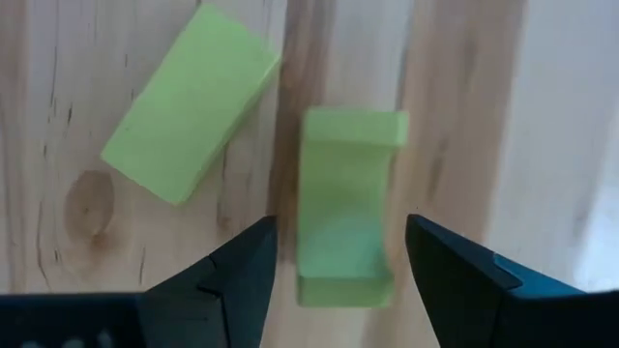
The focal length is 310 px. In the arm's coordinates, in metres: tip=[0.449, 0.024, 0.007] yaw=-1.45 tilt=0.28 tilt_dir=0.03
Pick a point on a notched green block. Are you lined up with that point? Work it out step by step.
Notched green block: at (345, 202)
Spot straight below the gripper: (346, 228)
Offset right in the picture ≈ -0.001 m
Offset up in the picture ≈ 0.010 m
Picture right, in the arm's axes = (cos(yaw), sin(yaw)) = (cos(-1.45), sin(-1.45)) = (0.121, -0.993)
Picture up, in the arm's axes = (-sin(yaw), cos(yaw)) = (0.993, 0.121)
Move = offset right × picture right + offset up × picture up = -0.001 × (0.121, -0.993) + 0.010 × (0.993, 0.121) = (0.010, 0.002) m
New position = tip + move = (0.449, 0.024) + (0.010, 0.002) = (0.459, 0.026) m
Distance to move = √(0.010² + 0.002²) = 0.010 m
Lined up (within 0.02 m)? 0.010 < 0.02, so yes
